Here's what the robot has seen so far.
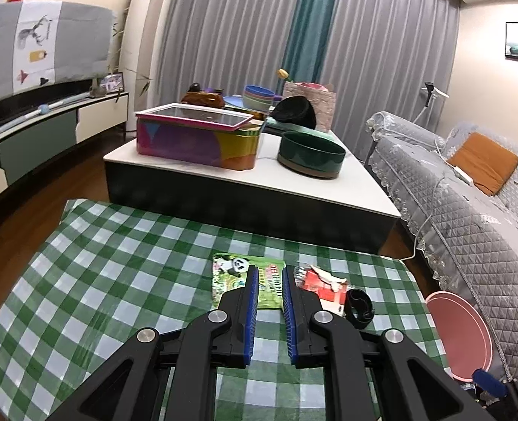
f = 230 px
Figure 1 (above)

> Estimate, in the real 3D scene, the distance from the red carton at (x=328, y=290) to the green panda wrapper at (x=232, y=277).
Looks like 13.2 cm.
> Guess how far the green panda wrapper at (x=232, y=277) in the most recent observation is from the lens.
The green panda wrapper at (x=232, y=277) in the most recent observation sits about 31.5 cm away.
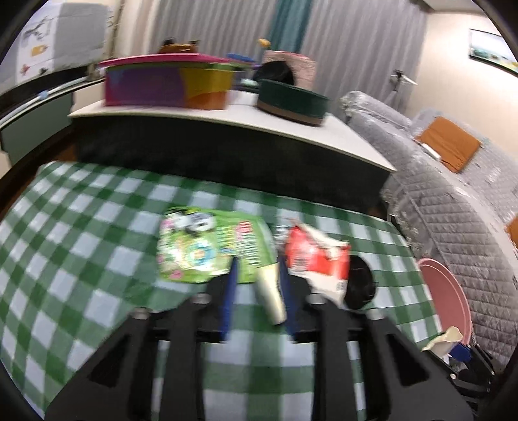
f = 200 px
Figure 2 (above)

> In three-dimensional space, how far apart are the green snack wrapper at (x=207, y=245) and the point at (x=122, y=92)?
Estimated: 29.0 cm.
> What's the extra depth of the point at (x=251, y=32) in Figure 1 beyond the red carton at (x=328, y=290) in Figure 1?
Just about 136.0 cm.
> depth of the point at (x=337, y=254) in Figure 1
Close to 40.9 cm.
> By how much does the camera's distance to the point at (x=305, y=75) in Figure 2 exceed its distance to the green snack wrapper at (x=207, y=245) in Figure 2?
The point at (x=305, y=75) in Figure 2 sits 44.4 cm further back.
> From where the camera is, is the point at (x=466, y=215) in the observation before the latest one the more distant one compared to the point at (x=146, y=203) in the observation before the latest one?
Yep
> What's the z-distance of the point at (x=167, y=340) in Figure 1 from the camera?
Its depth is about 6.9 cm.
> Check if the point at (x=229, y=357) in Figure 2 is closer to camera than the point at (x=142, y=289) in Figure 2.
Yep
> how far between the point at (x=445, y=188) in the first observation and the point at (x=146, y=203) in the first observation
110.3 cm
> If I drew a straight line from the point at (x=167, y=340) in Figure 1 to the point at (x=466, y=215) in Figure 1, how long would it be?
That's roughly 99.9 cm.
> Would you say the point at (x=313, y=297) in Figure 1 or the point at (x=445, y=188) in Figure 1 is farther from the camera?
the point at (x=445, y=188) in Figure 1
